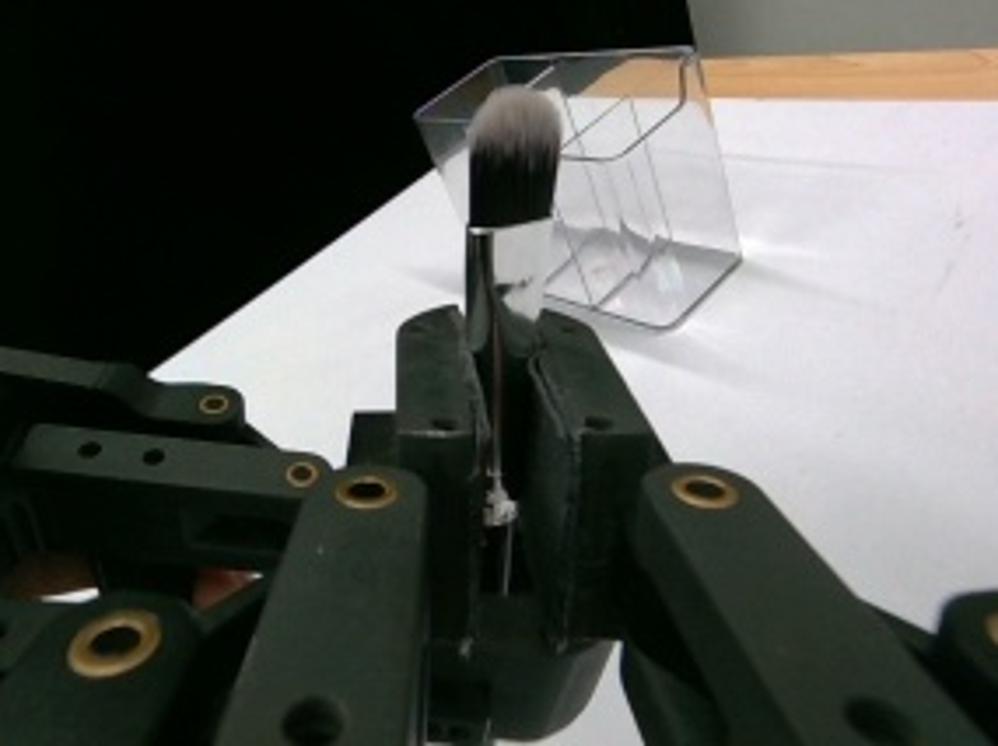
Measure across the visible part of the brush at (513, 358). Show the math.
Actual size: about 5.1 cm
Edge pixels: (513, 85), (513, 523)
Apparent size = 523 - 85 = 438 px
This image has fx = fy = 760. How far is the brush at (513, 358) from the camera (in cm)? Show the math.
Depth = focal length * actual size / apparent size = 760 * 5.1 / 438 = 8.8 cm
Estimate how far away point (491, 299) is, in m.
0.088
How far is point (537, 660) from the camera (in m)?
0.080
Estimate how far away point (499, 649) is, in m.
0.080
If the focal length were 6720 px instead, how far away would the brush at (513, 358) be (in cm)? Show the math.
Depth = focal length * actual size / apparent size = 6720 * 5.1 / 438 = 78.2 cm
